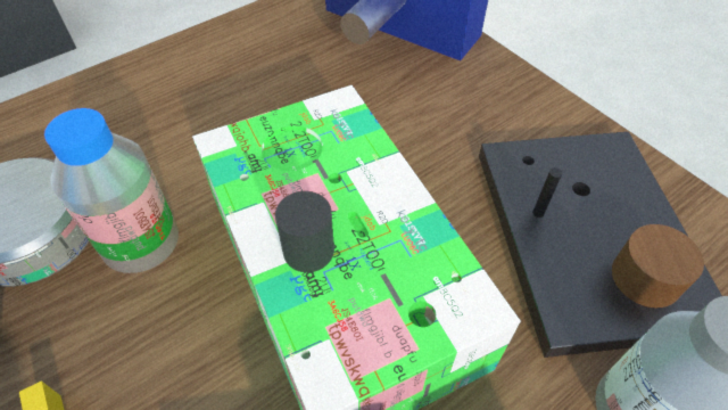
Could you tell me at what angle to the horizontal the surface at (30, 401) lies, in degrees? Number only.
0
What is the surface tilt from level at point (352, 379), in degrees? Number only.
0
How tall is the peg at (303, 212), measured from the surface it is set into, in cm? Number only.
3.3
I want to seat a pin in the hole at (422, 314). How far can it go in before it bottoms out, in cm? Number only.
1.5
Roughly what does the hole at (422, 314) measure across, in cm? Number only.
1.4
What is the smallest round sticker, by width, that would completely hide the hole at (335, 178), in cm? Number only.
0.8
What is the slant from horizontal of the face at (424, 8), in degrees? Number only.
90
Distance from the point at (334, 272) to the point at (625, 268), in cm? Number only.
17.5
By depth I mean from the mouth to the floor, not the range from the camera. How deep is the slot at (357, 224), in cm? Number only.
0.5
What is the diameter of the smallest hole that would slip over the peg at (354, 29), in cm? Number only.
2.7
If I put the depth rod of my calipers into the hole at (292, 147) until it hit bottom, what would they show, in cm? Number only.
0.4
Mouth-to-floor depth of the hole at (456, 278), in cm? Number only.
0.3
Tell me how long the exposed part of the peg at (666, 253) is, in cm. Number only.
2.8
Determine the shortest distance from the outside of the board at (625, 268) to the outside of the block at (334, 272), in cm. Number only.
3.1
